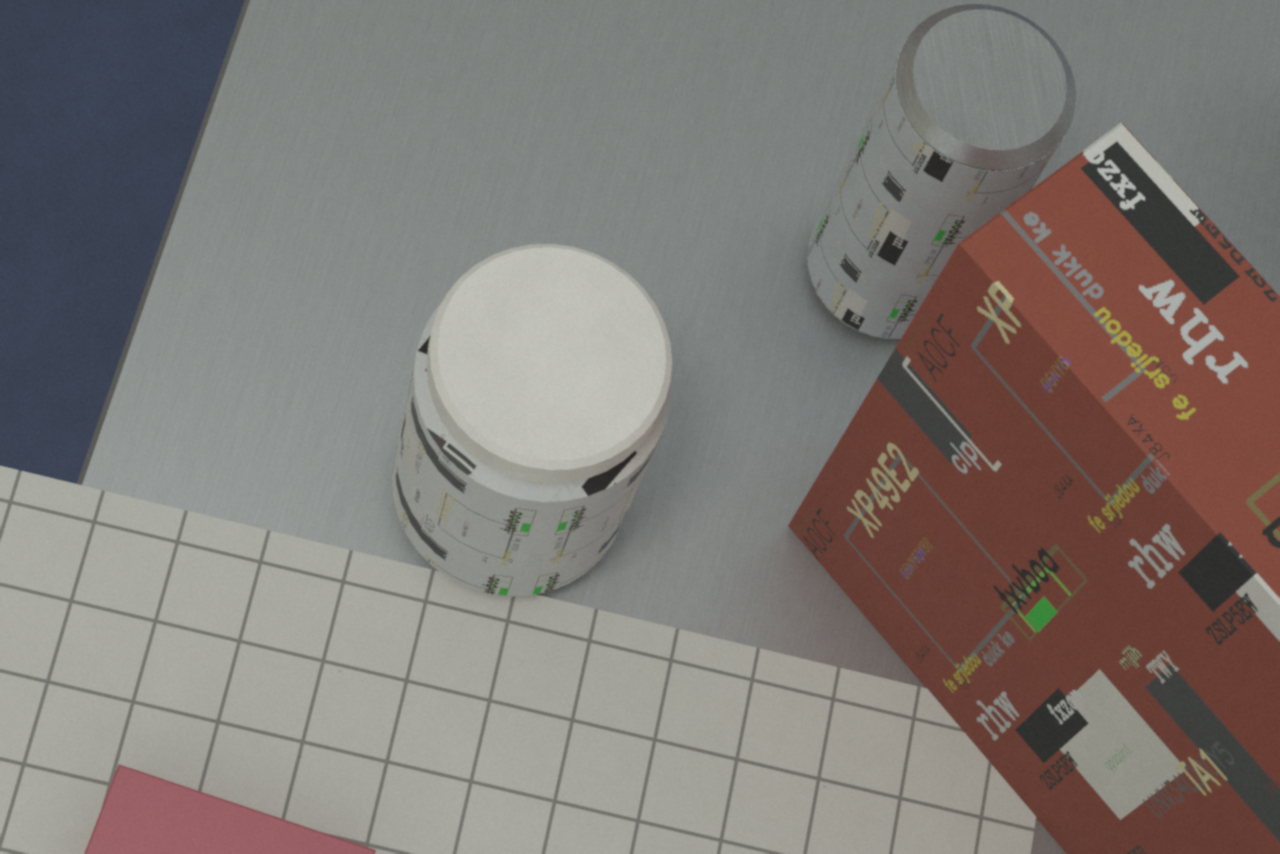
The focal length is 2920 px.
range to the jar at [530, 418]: 794 mm
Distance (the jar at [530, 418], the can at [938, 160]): 140 mm
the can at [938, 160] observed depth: 829 mm
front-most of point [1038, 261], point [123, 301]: Point [1038, 261]
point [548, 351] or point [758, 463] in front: Point [548, 351]
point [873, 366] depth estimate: 942 mm
